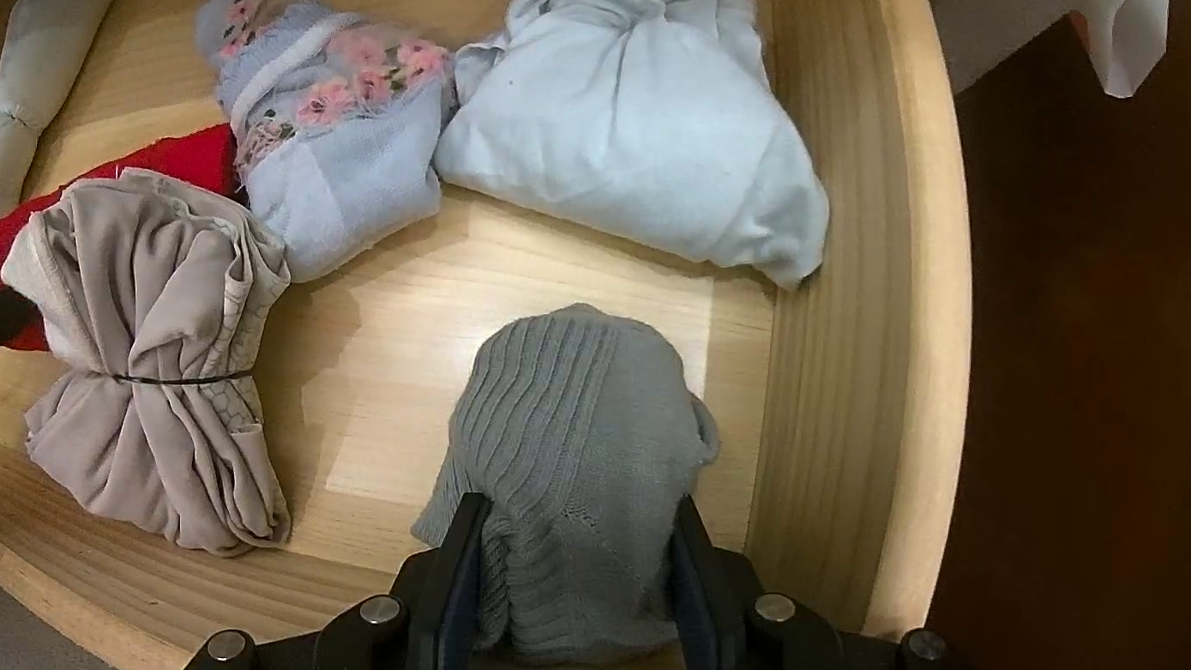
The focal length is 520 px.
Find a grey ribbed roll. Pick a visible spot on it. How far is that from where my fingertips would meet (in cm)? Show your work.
Where the fingertips would meet: at (567, 515), depth ≈ 12.9 cm
Grey ribbed roll: at (579, 428), depth ≈ 11.0 cm
Forward = object depth - fingertip depth = 11.0 - 12.9 = -1.9 cm
Right of the fingertips ≈ 0.2 cm
Down from the fingertips ≈ -2.5 cm
Distance = √(forward² + right² + down²) = √((-1.9)² + 0.2² + (-2.5)²) = 3.1 cm
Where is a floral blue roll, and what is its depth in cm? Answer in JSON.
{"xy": [330, 128], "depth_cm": 15.4}
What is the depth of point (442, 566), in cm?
8.8
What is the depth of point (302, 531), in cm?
16.7
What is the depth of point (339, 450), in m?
0.167
